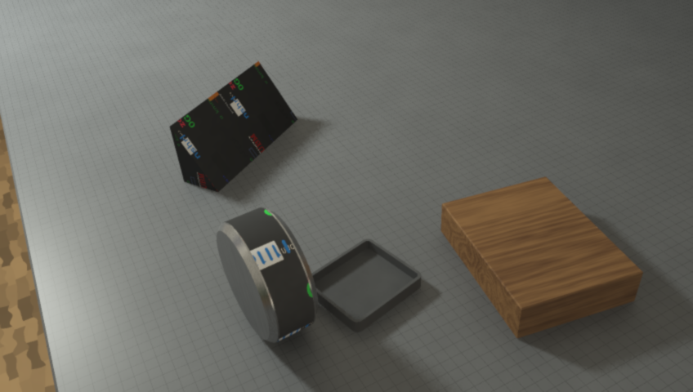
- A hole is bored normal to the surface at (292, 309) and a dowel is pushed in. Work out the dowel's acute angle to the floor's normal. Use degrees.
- 83°
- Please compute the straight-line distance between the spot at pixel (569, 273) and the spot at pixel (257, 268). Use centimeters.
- 20.6 cm
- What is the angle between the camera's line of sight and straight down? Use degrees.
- 52°
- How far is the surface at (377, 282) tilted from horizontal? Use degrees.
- 0°
